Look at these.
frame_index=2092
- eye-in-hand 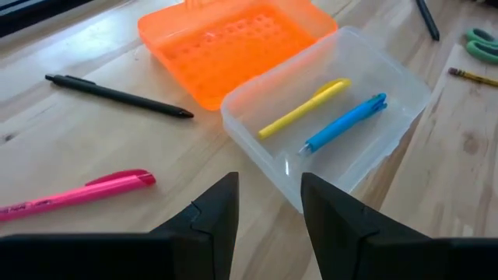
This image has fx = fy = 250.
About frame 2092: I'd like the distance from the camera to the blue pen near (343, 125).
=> 26.7 cm.
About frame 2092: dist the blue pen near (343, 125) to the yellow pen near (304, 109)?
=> 4.4 cm.
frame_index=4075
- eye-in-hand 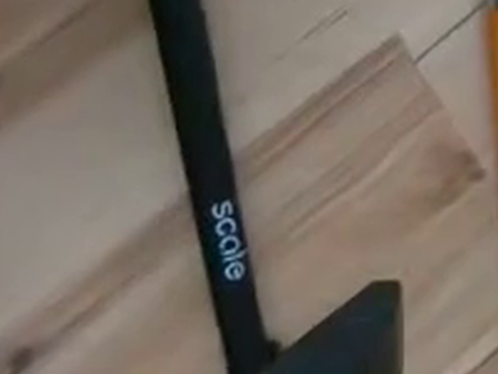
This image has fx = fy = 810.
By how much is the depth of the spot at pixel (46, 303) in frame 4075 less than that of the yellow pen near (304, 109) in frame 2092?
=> 9.3 cm.
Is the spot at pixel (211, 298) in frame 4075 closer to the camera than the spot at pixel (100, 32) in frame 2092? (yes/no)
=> Yes.
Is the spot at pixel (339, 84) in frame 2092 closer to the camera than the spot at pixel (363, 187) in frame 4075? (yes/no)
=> No.
